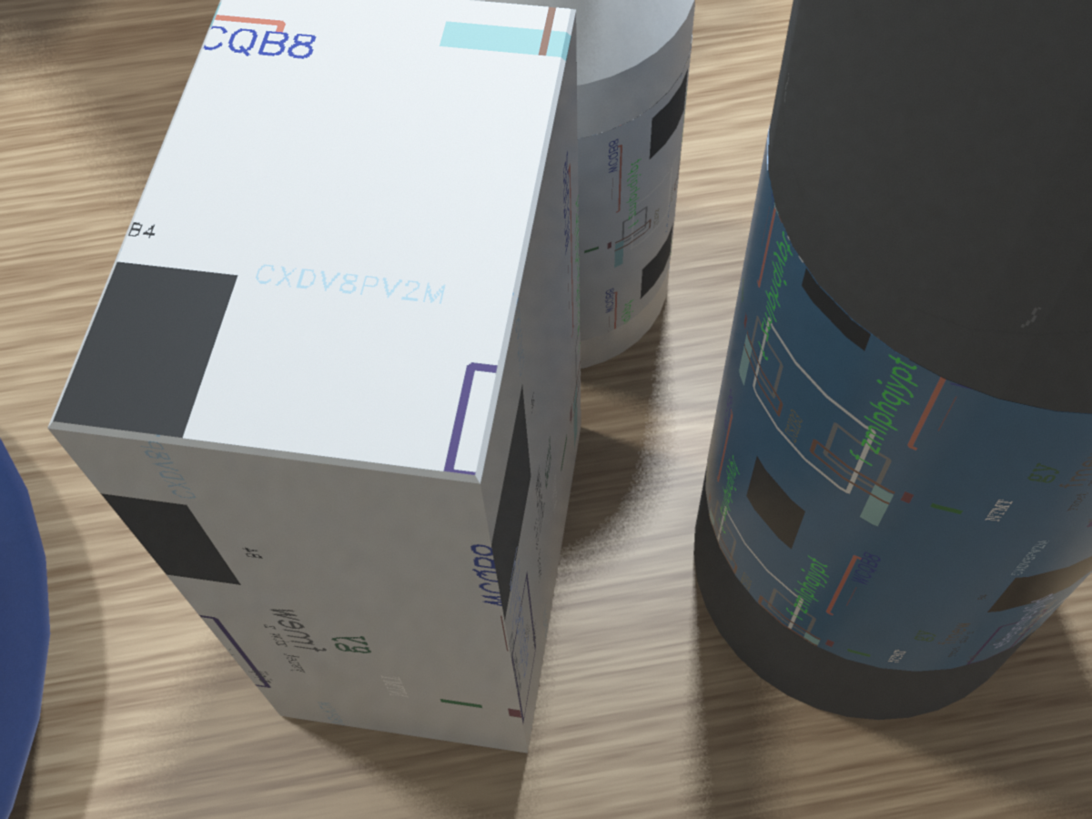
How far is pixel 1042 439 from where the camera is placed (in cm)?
17.4

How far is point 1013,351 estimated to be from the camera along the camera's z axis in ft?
0.52

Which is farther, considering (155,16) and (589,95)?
(155,16)

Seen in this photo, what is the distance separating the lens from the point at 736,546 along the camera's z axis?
26.9cm

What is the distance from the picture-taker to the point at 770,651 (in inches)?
11.42

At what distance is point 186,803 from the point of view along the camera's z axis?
0.974ft

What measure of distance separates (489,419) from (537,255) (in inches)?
1.54

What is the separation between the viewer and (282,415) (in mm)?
173

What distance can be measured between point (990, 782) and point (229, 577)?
19.0 cm

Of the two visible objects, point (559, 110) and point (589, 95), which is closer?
point (559, 110)

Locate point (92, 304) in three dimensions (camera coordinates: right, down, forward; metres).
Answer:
(-0.139, -0.032, 0.371)

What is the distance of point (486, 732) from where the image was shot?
0.29 m

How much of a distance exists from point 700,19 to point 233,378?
0.972ft

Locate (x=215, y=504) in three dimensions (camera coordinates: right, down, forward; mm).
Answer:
(-52, 15, 190)

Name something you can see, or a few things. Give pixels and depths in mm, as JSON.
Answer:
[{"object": "box", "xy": [355, 356], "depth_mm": 178}]

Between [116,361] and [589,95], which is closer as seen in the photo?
[116,361]

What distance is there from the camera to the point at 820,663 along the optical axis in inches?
10.95

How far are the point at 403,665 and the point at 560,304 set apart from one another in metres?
0.08
